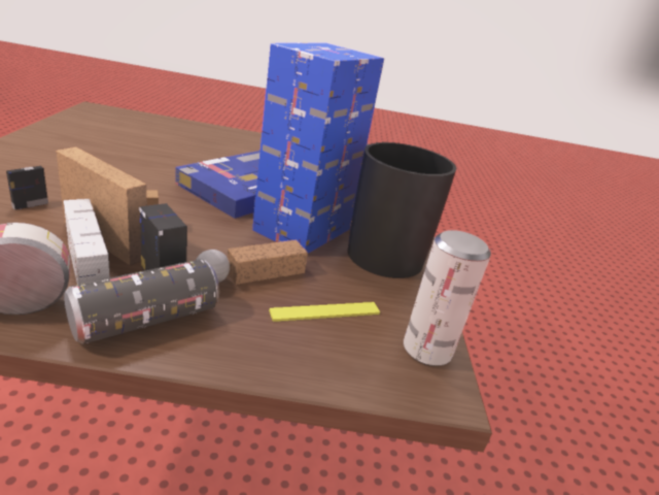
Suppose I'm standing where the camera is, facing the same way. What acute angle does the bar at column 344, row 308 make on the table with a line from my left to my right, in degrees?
18°
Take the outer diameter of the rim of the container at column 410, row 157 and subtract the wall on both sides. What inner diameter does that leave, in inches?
4 inches
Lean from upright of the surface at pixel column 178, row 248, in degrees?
0°
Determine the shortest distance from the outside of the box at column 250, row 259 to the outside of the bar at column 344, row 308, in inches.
2 inches
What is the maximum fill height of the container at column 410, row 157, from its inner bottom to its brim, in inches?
6 inches
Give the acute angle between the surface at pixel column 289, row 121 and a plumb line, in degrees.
0°
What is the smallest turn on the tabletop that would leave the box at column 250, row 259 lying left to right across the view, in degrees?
30°
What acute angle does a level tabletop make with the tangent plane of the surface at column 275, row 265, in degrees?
90°
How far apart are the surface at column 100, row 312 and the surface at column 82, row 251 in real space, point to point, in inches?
3 inches
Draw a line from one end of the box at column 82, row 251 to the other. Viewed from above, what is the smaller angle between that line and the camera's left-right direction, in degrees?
60°
